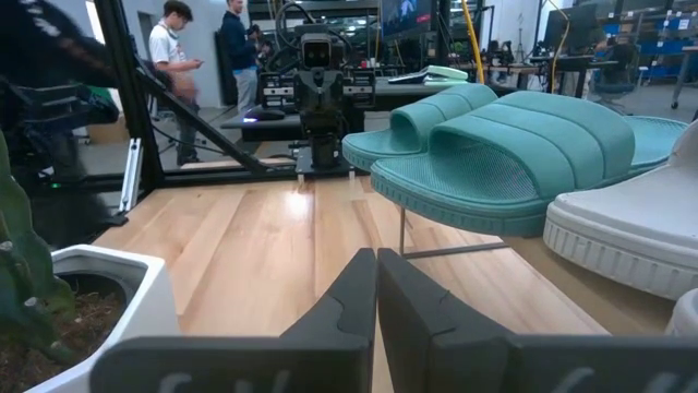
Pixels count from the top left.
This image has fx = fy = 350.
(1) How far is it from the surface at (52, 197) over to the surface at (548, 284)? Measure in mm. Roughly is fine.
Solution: 916 mm
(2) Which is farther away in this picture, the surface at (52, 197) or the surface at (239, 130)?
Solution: the surface at (239, 130)
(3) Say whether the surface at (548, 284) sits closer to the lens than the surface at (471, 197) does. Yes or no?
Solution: no
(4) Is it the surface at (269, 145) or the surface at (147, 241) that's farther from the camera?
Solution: the surface at (269, 145)
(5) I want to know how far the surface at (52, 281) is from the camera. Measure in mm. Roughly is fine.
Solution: 169 mm
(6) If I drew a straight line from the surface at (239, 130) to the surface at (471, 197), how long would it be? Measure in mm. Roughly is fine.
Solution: 1041 mm
